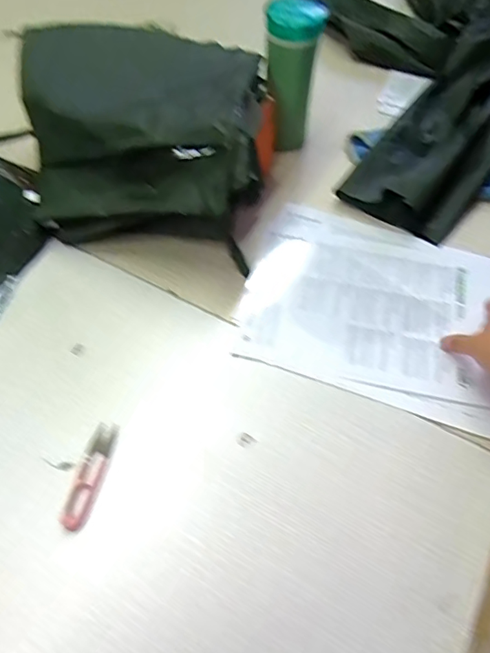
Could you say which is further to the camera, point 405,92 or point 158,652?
point 405,92

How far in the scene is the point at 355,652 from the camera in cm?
41.6

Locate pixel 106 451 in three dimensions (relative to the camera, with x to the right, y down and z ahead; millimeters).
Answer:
(-137, 124, 500)

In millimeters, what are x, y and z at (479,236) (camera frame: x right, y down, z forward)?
(321, -124, 691)

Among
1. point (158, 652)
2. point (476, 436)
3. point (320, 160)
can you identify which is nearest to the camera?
point (158, 652)

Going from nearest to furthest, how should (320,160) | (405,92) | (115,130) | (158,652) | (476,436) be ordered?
(158,652)
(476,436)
(115,130)
(320,160)
(405,92)

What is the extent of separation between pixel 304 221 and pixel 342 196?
2.64 inches

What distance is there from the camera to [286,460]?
1.639 ft

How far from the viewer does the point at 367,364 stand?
1.856ft

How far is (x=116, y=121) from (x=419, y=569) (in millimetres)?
573

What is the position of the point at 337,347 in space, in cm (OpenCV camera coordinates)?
(10.5, 2.4, 57.7)

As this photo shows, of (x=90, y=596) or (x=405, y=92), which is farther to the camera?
(x=405, y=92)

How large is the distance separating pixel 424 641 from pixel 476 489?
14.8 cm

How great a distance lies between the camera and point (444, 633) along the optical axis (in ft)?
1.394

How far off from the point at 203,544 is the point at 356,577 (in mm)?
139

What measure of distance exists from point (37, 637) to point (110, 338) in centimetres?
29.2

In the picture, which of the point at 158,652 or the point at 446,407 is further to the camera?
the point at 446,407

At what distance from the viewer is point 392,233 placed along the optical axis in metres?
0.681

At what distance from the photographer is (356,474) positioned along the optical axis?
1.627 feet

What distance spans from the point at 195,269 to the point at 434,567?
1.342ft

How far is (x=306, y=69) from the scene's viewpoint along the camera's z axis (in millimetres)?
651

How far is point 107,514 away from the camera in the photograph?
46.9cm

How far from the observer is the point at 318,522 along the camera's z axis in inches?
18.47
